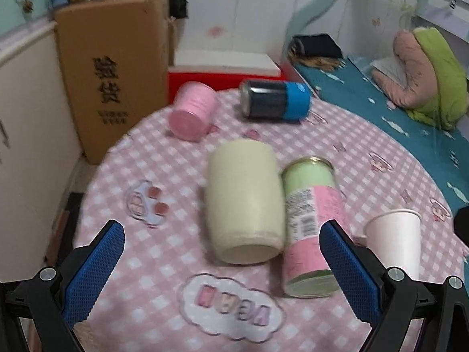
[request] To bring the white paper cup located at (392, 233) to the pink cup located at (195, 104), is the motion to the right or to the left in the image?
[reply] Left.
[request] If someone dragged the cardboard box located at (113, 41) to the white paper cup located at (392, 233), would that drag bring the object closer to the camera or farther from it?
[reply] Closer.
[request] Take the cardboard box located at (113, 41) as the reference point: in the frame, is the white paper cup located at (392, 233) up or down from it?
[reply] Down.
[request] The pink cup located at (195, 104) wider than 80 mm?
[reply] No.
